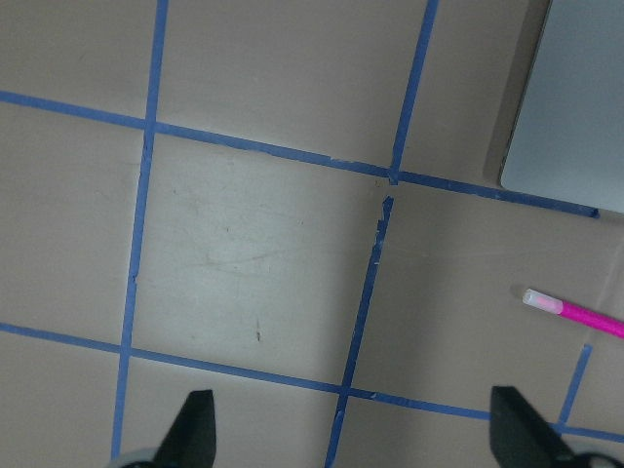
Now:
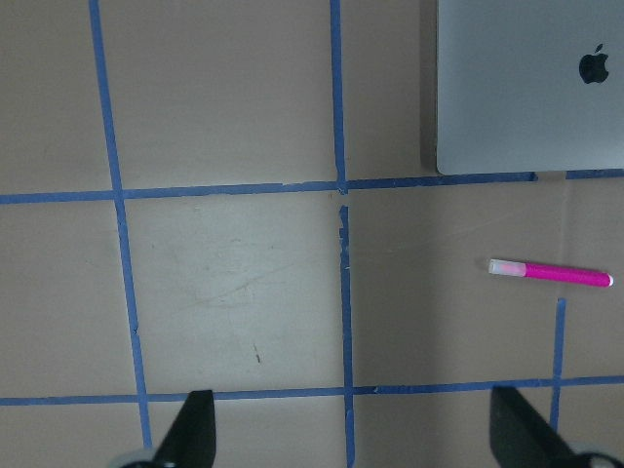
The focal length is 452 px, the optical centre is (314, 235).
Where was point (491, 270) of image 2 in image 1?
[526, 300]
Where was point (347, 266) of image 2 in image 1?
[377, 261]
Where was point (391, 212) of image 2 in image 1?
[438, 215]
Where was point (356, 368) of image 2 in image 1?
[358, 369]
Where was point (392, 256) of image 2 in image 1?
[426, 262]
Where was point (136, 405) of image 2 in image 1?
[117, 356]
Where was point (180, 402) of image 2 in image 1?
[164, 363]
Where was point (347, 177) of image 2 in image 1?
[401, 168]
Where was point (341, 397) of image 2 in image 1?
[336, 395]
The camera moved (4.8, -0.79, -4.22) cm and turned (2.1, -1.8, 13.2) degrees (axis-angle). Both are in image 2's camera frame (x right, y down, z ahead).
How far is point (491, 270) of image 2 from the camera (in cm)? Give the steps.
Match in image 1: (526, 300)
Lens distortion: small
Without the rotation = (526, 300) rotated by (-2.1, 1.8, -13.2) degrees = (556, 265)
Disparity in x = 556 - 491 = 65 px
Pixels from centre = 556 - 314 = 242 px
Depth = (focal length × move right - pixels from centre × move ahead) / disparity = (452 × 4.8 - 242 × (-4.22)) / 65 = (2169.6 - (-1021.24)) / 65 = 3190.84 / 65 = 49.1 cm
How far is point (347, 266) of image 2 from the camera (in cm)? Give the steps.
Match in image 1: (377, 261)
Lens distortion: small
Without the rotation = (377, 261) rotated by (-2.1, 1.8, -13.2) degrees = (398, 261)
Disparity in x = 398 - 347 = 51 px
Pixels from centre = 398 - 314 = 84 px
Depth = (focal length × move right - pixels from centre × move ahead) / disparity = (452 × 4.8 - 84 × (-4.22)) / 51 = (2169.6 - (-354.48)) / 51 = 2524.08 / 51 = 49.5 cm
